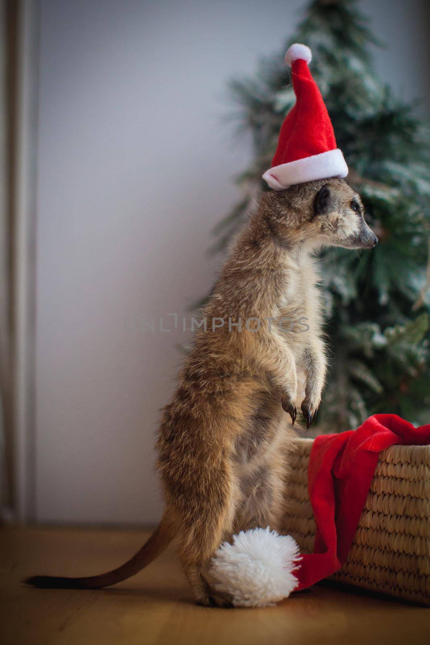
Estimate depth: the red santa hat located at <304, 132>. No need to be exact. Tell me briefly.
Depth: 0.55 m.
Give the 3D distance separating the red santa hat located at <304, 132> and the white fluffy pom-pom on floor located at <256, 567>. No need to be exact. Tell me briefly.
Around 0.29 m.
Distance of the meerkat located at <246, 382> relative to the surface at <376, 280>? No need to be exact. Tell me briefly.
About 0.24 m, straight-line.
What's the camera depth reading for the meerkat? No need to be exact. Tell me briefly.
0.52 m or so.
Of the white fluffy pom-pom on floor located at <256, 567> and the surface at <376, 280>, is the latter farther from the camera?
yes
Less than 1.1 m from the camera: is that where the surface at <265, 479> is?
yes
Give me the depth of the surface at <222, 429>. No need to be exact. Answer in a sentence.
It's about 0.51 m away.
